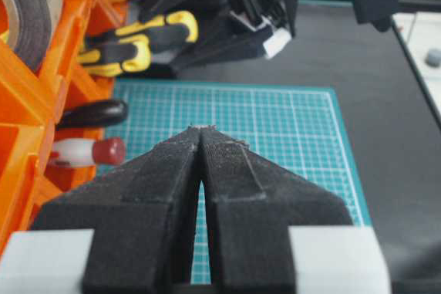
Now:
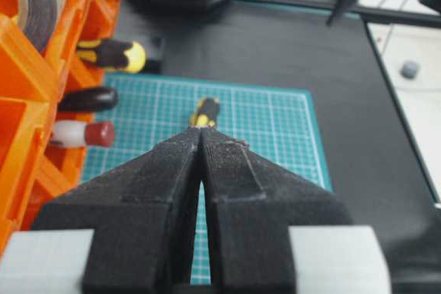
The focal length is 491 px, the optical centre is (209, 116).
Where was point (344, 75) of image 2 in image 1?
[369, 69]
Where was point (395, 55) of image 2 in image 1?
[419, 44]
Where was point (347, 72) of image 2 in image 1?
[372, 65]
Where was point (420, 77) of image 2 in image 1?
out of view
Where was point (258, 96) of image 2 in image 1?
[279, 97]
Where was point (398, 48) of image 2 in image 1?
[422, 36]
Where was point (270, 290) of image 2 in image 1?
on the gripper
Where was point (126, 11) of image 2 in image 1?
[135, 15]
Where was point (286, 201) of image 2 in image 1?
on the gripper
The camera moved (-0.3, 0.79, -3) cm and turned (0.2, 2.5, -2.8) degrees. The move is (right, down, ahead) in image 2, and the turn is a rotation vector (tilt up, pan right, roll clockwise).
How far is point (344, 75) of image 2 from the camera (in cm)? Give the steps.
In image 1: (369, 69)
Lens distortion: small
With the camera's turn undone = (369, 69) rotated by (-0.2, -2.5, 2.8) degrees = (348, 79)
Shift in x = 348 - 344 = 4 px, too small to triangulate
Depth ≈ 72.0 cm
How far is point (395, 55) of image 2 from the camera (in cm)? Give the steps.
In image 1: (419, 44)
Lens distortion: small
With the camera's turn undone = (419, 44) rotated by (-0.2, -2.5, 2.8) degrees = (397, 57)
Shift in x = 397 - 395 = 2 px, too small to triangulate
Depth ≈ 212.9 cm
